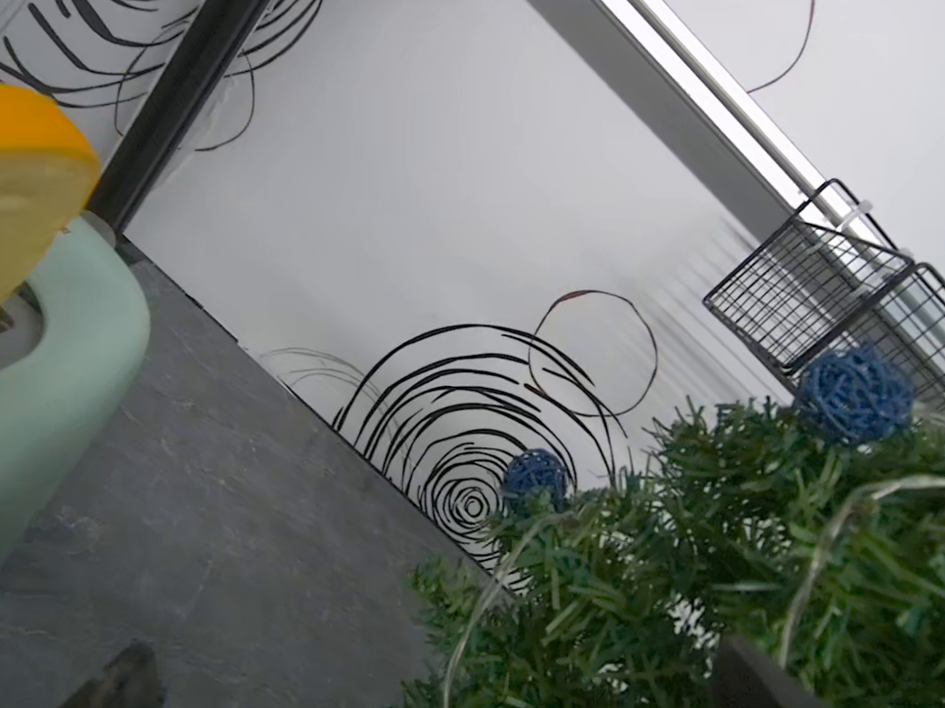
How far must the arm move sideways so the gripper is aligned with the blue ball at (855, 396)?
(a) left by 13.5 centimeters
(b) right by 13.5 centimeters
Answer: b
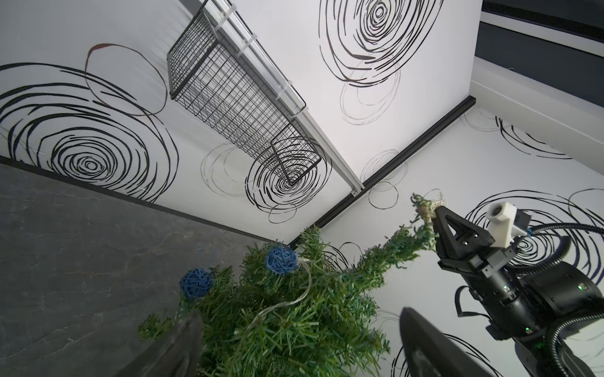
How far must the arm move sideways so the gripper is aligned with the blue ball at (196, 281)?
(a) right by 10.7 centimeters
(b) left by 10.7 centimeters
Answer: b
